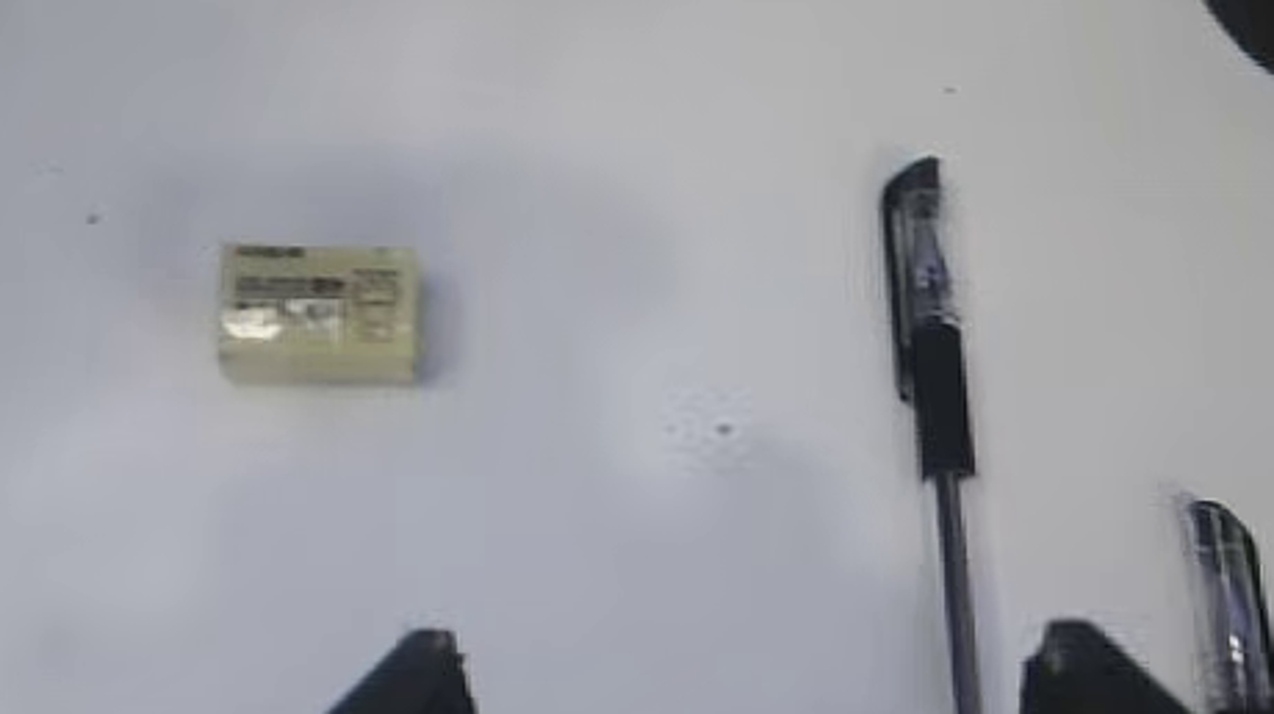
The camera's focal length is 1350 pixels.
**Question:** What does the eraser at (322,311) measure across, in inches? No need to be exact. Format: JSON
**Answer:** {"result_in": 1}

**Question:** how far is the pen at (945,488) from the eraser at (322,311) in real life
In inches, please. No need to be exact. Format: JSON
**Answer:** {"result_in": 5}

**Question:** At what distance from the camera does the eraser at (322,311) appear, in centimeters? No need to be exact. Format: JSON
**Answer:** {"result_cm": 23}

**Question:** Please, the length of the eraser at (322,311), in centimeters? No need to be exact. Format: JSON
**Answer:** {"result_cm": 3}

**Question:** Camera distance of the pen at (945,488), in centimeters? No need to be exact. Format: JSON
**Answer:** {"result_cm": 25}

